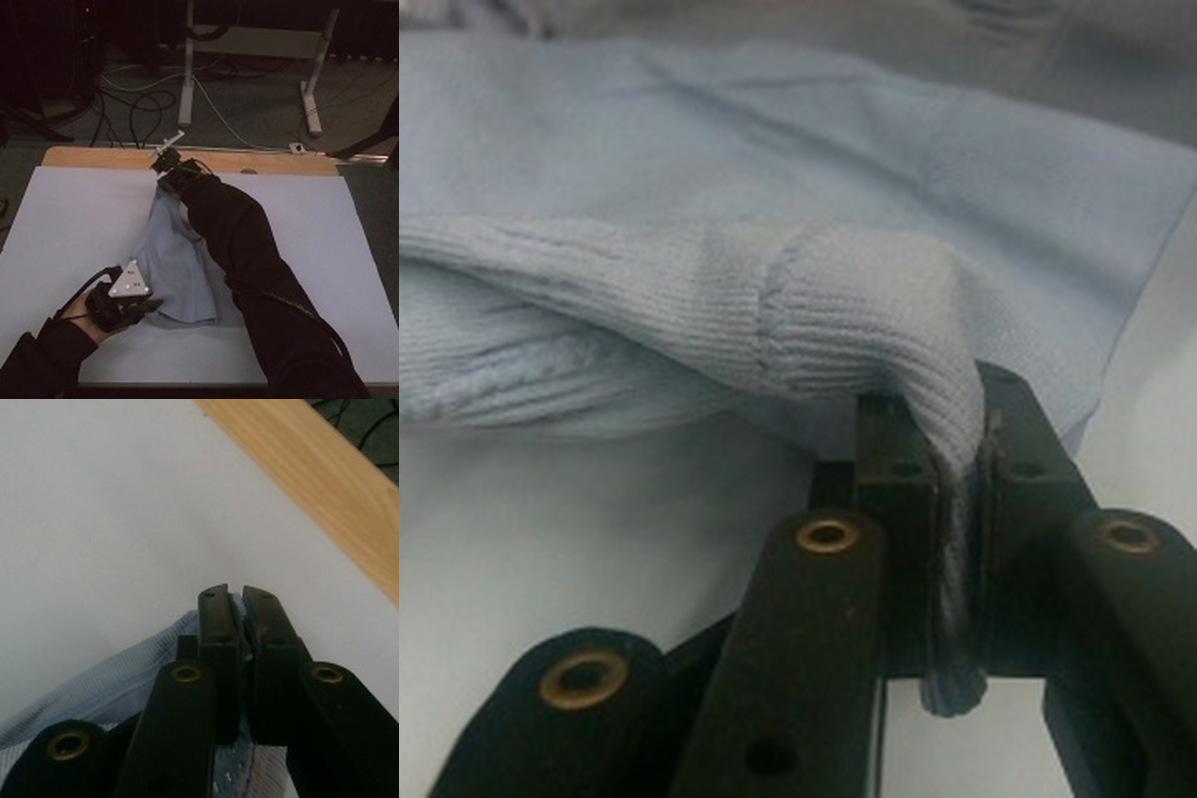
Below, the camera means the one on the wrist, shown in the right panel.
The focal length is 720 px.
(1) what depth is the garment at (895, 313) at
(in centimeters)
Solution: 9.5 centimeters
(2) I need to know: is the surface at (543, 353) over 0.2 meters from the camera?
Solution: No
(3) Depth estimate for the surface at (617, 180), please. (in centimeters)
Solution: 22.9 centimeters
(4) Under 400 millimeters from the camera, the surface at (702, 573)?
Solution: Yes
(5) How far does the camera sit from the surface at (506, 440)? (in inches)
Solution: 7.7 inches
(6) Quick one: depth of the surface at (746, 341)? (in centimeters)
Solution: 10.4 centimeters
